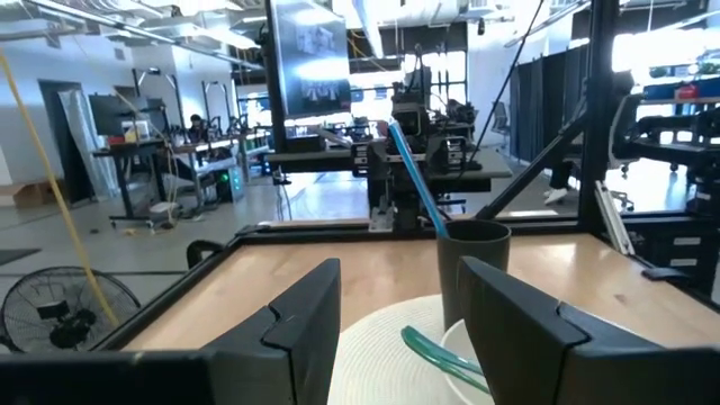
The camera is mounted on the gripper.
the teal handle at (433, 349) from fingertips, gripper axes: right 4 cm; down 14 cm; forward 13 cm
